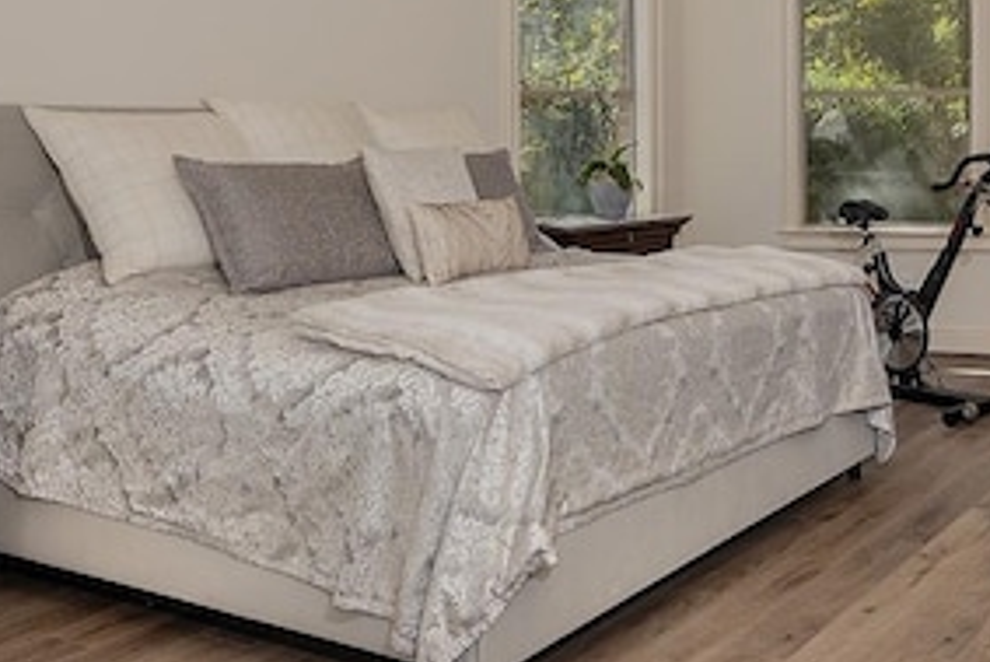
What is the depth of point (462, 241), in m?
3.919
